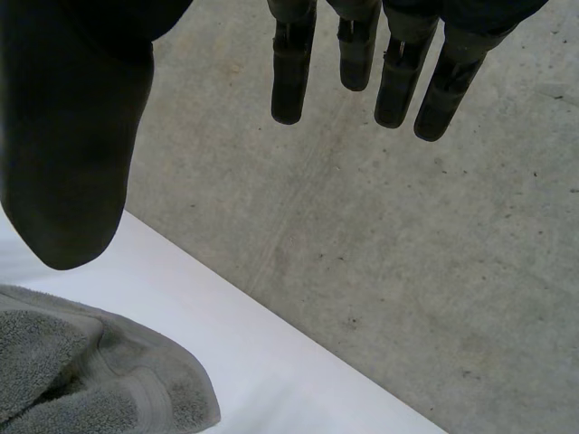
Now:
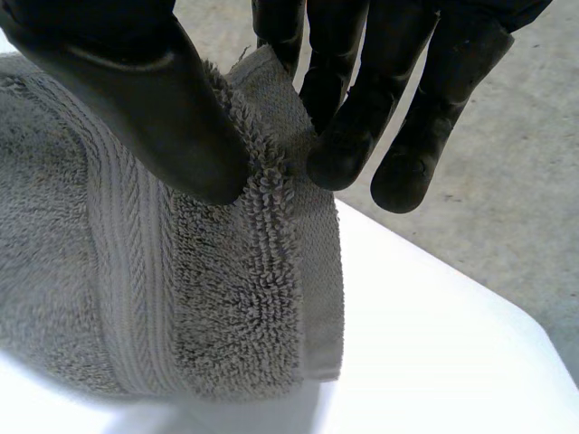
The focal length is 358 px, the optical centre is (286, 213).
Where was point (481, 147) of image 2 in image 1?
[496, 325]
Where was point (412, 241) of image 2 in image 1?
[430, 418]
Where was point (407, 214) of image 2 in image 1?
[423, 387]
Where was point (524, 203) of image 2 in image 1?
[549, 388]
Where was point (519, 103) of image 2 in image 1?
[530, 284]
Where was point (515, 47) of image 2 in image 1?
[519, 232]
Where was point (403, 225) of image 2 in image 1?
[419, 399]
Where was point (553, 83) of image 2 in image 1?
[561, 269]
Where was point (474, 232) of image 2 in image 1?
[498, 415]
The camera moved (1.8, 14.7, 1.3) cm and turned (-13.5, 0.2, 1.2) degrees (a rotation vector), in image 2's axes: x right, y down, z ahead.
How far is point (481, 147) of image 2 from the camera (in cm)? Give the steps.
Match in image 1: (496, 325)
Lens distortion: small
With the camera's turn undone = (496, 325) rotated by (13.5, -0.2, -1.2) degrees = (487, 233)
Parallax in y = 233 - 147 = 86 px
Pixels from centre = 233 - 213 = 20 px
Depth = (focal length * move down - pixels from centre * move ahead) / parallax = (358 * 14.7 - 20 * 1.3) / 86 = (5262.6 - 26) / 86 = 5236.6 / 86 = 60.9 cm
